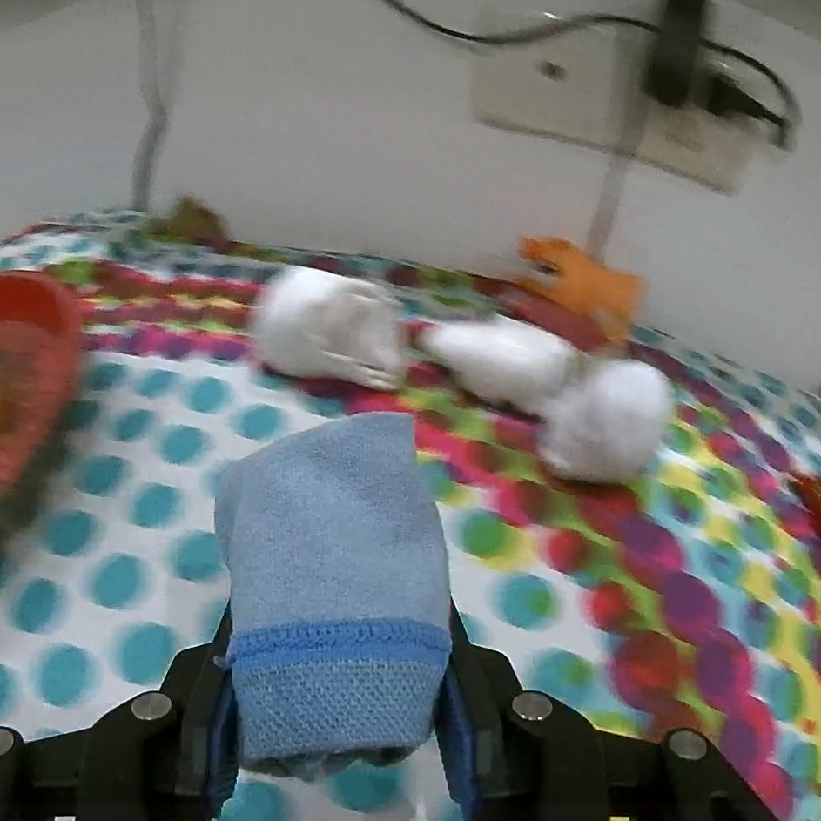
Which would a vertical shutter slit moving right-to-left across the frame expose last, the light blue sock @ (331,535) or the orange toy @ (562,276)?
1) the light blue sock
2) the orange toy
1
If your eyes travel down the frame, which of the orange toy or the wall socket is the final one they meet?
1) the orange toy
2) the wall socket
1
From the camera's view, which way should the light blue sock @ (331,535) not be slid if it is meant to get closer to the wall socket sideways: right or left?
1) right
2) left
2
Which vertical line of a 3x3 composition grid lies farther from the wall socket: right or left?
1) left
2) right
1
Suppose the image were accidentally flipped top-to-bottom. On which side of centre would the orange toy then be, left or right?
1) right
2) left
1
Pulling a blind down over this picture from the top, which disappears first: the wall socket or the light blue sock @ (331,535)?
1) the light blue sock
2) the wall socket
2
